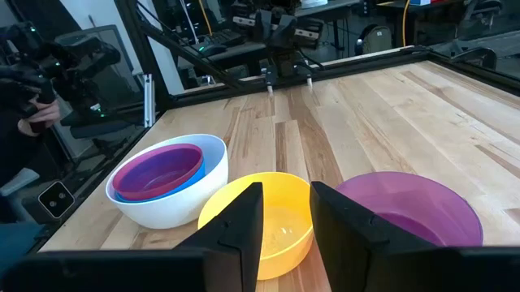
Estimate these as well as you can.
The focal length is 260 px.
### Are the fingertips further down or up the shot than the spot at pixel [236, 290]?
The fingertips are further up in the shot.

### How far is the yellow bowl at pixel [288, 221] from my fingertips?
I estimate 19.0 cm.

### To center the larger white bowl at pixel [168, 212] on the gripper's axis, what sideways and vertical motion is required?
Go 11.9 cm to the left and 11.7 cm down.

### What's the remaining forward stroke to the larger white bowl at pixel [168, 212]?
Close to 15.5 cm.

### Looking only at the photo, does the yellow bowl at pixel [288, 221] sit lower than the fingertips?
Yes.

